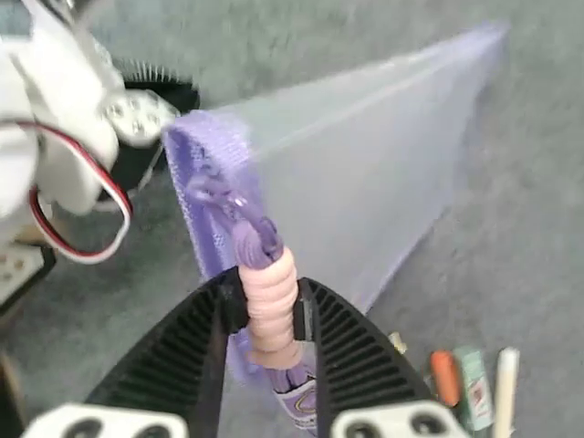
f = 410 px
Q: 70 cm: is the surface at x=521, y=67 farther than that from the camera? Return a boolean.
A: false
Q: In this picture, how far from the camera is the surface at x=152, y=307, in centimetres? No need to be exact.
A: 27
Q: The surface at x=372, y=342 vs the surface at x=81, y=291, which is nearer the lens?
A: surface at x=372, y=342
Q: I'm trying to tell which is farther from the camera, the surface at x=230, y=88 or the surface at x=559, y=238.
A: surface at x=559, y=238
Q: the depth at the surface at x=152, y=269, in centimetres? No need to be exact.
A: 27
